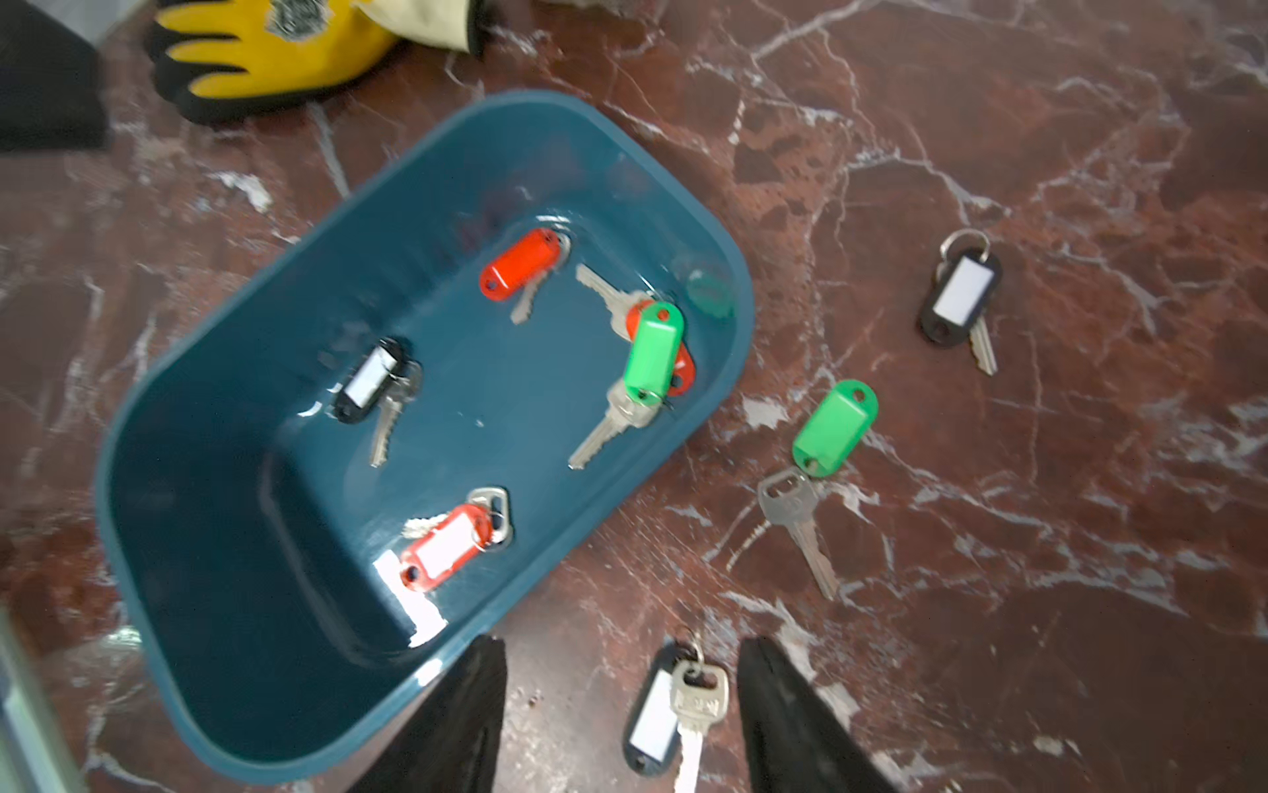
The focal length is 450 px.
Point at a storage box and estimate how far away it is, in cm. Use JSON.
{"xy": [207, 523], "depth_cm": 19.3}
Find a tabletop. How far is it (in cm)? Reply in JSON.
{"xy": [1029, 652], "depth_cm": 17.7}
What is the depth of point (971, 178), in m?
0.229
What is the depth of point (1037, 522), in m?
0.188
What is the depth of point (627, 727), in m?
0.187
